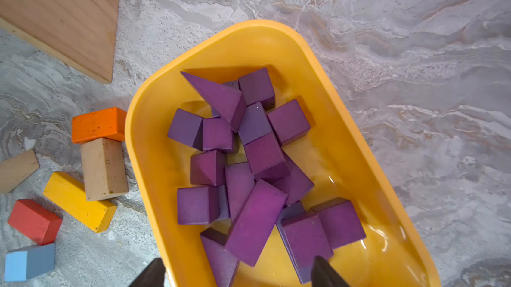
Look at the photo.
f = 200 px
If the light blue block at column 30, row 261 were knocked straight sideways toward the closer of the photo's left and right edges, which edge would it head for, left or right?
left
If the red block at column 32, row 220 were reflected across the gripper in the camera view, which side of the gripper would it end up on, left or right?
right
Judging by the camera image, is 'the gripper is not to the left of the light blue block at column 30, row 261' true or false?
true
